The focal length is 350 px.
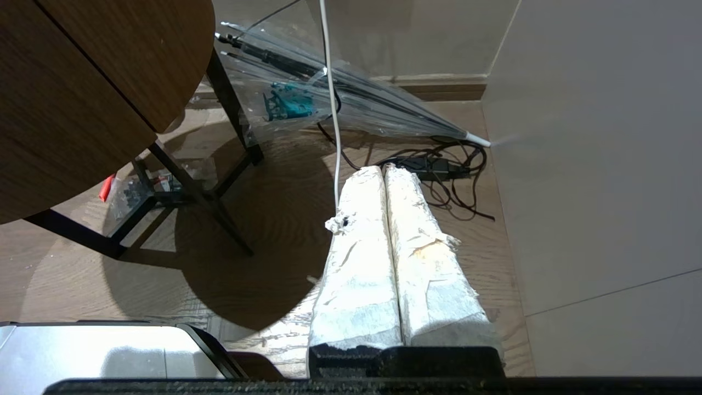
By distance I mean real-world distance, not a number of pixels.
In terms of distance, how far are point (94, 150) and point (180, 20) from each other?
0.435ft

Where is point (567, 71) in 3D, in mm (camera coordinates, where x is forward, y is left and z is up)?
(498, -304, 182)

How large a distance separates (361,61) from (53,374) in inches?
28.15

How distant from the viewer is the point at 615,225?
16.00 inches

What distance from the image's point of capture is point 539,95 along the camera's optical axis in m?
0.58

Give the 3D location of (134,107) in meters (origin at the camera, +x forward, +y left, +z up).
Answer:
(0.293, 0.181, 0.077)

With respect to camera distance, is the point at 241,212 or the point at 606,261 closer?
the point at 606,261

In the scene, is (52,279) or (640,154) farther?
(52,279)

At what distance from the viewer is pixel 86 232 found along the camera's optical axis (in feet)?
2.02

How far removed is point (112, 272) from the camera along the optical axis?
69.9 centimetres

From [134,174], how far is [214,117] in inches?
8.69

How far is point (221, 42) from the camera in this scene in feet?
2.19

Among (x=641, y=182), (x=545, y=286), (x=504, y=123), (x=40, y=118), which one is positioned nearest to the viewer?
(x=40, y=118)

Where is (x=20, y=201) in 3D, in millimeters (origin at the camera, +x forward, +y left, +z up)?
(278, 261, -1)

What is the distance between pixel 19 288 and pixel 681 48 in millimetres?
1075

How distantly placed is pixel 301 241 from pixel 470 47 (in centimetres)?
53.9

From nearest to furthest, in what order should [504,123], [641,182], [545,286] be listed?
[641,182] < [545,286] < [504,123]

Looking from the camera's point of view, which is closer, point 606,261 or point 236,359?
point 606,261

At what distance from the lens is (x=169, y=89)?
31.9 cm

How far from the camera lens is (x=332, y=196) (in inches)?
29.88

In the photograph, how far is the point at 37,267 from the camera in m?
0.71

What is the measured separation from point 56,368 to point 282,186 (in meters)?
0.47

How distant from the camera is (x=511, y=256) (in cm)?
71.5
